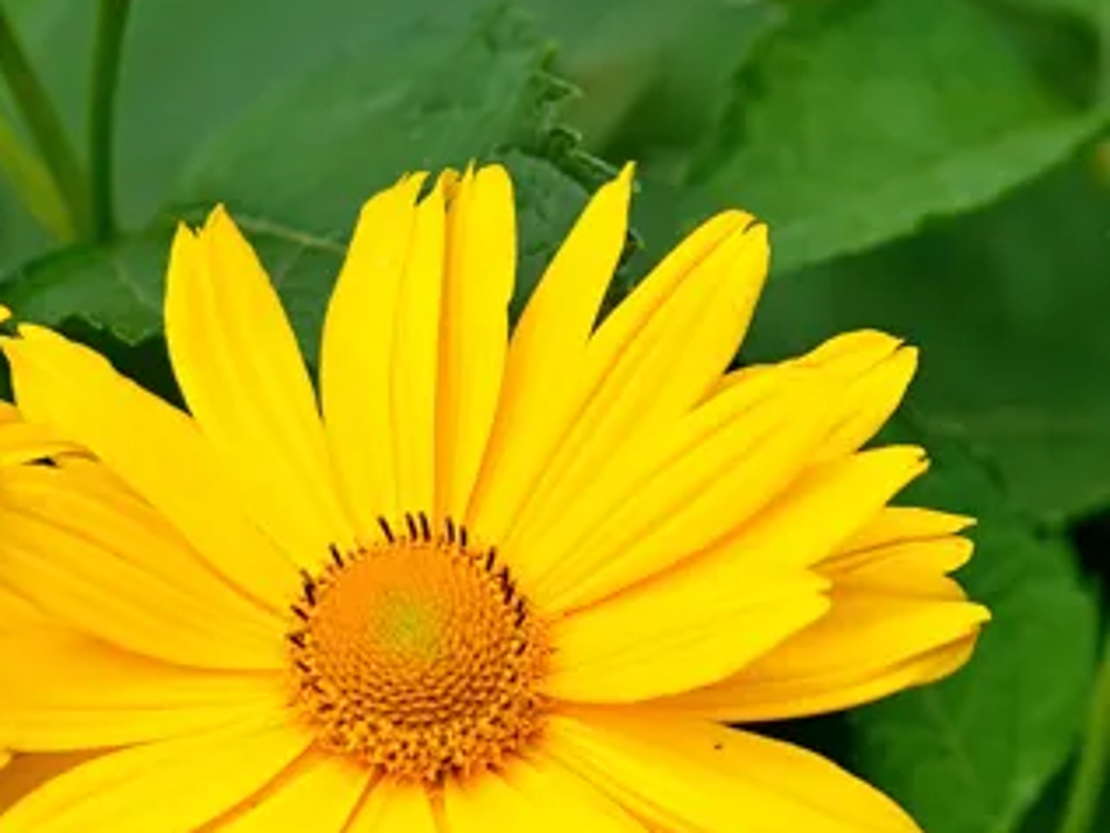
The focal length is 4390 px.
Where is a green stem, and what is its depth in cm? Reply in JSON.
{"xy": [106, 106], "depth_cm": 36.0}
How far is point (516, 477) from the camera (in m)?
0.317
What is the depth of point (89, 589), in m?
0.308
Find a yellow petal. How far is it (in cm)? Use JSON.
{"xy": [551, 362], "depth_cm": 31.4}
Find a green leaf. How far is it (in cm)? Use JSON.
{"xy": [337, 169], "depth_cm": 36.1}
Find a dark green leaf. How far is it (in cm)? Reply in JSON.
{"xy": [999, 691], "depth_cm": 34.8}
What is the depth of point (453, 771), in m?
0.312
